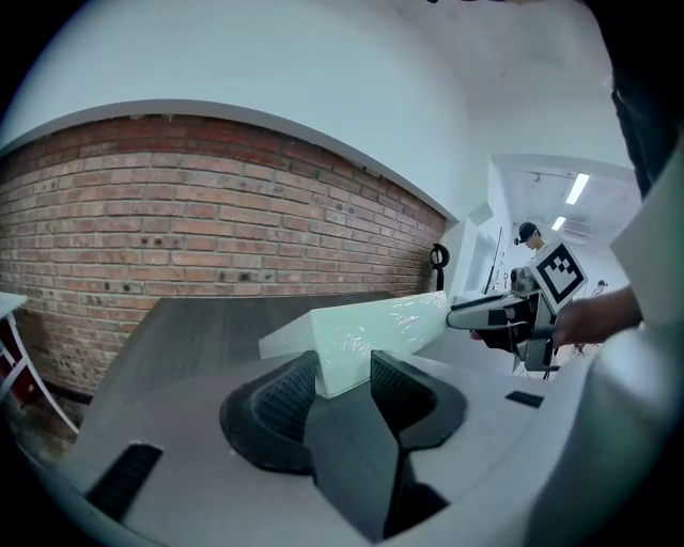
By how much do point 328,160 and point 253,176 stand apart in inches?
13.18

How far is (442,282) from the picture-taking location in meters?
0.924

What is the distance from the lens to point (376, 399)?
0.096 meters

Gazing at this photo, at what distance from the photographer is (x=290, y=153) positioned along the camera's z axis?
0.550 m

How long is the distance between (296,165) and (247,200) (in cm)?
24.6

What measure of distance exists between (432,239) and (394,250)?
0.499 m

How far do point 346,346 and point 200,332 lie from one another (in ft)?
1.552

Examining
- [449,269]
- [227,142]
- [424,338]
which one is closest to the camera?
[424,338]

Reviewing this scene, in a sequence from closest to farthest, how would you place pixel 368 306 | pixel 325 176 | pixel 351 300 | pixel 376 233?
pixel 368 306, pixel 325 176, pixel 351 300, pixel 376 233

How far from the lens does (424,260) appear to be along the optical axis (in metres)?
1.272

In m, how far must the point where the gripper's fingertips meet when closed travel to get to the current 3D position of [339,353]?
0.012

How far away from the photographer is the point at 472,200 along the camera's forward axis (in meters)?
1.131

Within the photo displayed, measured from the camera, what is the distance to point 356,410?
25.3 cm

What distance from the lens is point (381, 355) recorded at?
0.330ft

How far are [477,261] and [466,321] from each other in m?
2.371

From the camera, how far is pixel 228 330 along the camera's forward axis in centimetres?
39.4

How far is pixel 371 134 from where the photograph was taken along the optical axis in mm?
565

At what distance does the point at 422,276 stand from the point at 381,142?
1.078 meters

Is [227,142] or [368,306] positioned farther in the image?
[227,142]

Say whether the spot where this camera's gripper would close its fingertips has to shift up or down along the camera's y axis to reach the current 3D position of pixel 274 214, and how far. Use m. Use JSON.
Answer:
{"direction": "up", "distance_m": 0.286}

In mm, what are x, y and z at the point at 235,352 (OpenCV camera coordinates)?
(-263, 195, 329)

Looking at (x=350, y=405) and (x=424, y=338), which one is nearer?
(x=424, y=338)

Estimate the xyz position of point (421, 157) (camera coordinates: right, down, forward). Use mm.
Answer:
(454, -667, 762)

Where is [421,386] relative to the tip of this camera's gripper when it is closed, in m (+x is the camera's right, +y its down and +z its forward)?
(0.029, 0.001, -0.047)

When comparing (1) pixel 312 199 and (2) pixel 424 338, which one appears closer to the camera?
(2) pixel 424 338

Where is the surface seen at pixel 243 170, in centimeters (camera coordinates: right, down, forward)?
(-37.0, -37.9, 48.2)

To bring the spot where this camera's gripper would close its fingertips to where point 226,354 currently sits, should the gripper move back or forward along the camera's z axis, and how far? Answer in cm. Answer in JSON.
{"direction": "forward", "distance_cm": 20.2}
